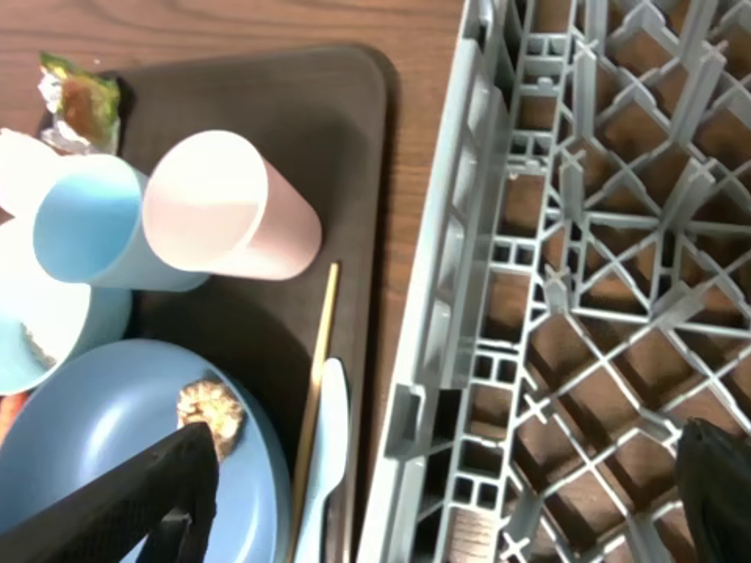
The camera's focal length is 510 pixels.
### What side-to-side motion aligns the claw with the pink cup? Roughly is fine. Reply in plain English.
Estimate: 138 mm to the left.

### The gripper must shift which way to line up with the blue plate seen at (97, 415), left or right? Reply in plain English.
Confirmed: left.

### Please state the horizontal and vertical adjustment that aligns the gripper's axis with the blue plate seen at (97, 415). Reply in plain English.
Shift 236 mm to the left and 149 mm down.

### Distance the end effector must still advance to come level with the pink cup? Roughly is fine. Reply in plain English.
Approximately 228 mm.

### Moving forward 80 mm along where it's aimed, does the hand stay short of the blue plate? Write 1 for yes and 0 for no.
1

